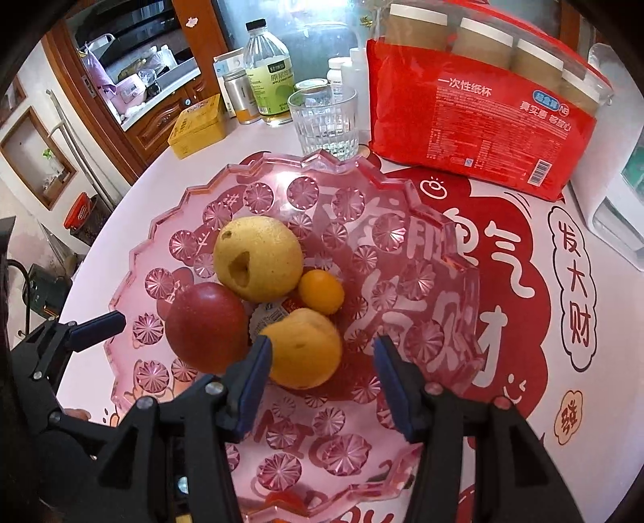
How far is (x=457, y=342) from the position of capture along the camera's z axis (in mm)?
116

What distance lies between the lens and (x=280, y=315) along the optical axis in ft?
0.66

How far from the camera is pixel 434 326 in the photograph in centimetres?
13.6

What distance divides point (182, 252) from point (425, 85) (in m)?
0.28

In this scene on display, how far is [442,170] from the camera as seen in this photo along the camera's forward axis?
0.26 metres

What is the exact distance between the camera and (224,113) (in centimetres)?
39.5

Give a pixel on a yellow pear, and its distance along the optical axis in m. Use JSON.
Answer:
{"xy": [258, 258], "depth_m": 0.165}

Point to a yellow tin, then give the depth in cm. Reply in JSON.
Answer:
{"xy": [197, 127], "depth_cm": 33.2}

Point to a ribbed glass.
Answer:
(326, 121)

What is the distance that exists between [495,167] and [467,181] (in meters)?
0.04

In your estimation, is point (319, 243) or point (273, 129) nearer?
point (319, 243)

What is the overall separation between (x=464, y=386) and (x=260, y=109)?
0.45 m

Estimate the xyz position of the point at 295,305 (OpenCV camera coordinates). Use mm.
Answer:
(-23, 24, 203)

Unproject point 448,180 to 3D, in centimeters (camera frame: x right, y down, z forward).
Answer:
(15.2, -11.7, 25.4)

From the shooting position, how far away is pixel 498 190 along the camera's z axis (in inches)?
9.40

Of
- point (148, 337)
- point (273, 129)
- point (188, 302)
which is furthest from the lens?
point (273, 129)

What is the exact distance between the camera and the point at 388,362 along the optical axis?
0.308 ft

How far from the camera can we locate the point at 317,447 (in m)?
0.15

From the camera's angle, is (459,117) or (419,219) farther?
(459,117)

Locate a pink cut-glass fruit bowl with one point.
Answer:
(435, 258)

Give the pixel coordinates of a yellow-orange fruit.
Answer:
[306,346]

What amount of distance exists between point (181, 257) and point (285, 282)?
11.2cm

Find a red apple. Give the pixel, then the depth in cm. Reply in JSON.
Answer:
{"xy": [205, 326], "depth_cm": 14.2}
